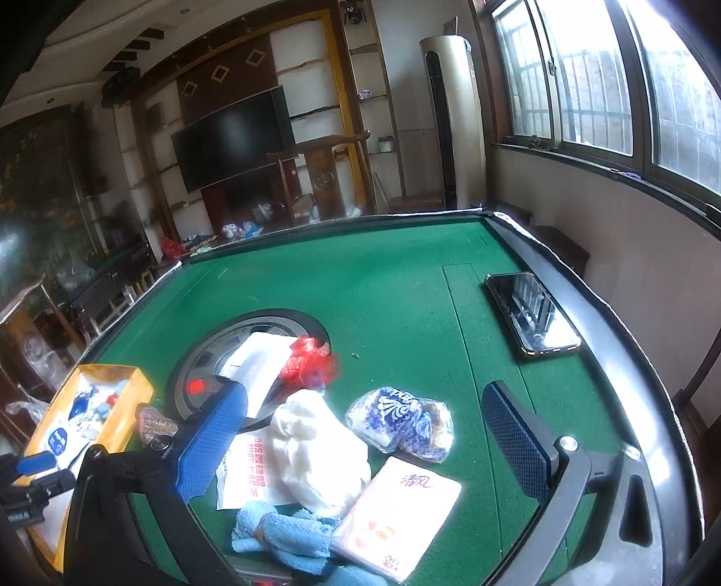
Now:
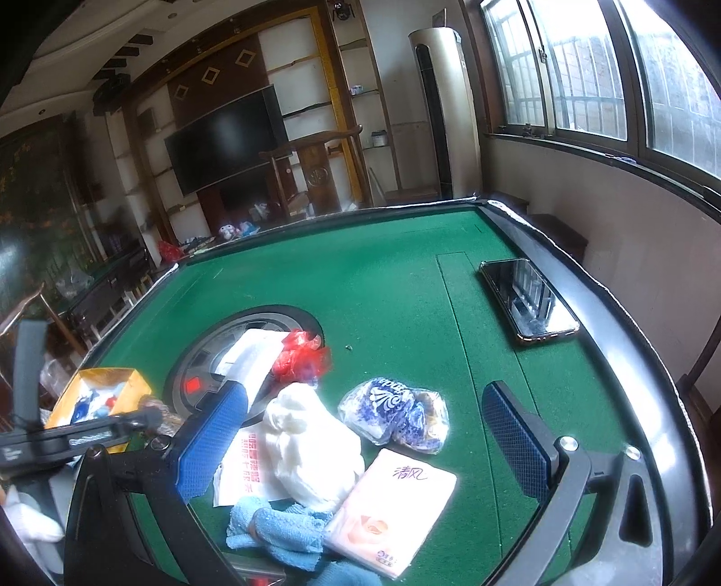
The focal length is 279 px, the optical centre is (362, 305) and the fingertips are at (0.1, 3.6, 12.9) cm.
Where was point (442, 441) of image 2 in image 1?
[447, 451]
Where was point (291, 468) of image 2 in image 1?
[300, 474]
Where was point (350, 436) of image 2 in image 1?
[357, 443]
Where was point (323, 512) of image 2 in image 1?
[330, 517]
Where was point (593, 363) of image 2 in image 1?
[593, 377]
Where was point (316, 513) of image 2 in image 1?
[323, 518]
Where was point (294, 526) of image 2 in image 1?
[303, 531]
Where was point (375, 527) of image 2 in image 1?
[382, 533]
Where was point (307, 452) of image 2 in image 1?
[317, 459]
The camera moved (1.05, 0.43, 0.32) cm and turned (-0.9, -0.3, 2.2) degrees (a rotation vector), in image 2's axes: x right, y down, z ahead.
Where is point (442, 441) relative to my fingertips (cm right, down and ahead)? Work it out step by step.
Same point in image 1: (447, 451)
Lens distortion: too large to triangulate
Depth ≈ 17.9 cm
Right of the camera ≈ 5.9 cm
Down from the camera ≈ 9.9 cm
From the fingertips = (right, down, depth) − fingertips = (5.9, 9.9, 17.9) − (0.1, 3.6, 12.9) = (5.8, 6.3, 5.0) cm
Between the fingers? no
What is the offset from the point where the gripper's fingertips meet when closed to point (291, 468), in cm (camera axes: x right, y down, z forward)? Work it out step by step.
Same point in image 1: (300, 474)
Lens distortion: too large to triangulate
Depth ≈ 16.3 cm
Right of the camera ≈ -4.9 cm
Down from the camera ≈ 11.2 cm
From the fingertips = (right, down, depth) − fingertips = (-4.9, 11.2, 16.3) − (0.1, 3.6, 12.9) = (-5.0, 7.6, 3.4) cm
Between the fingers? no
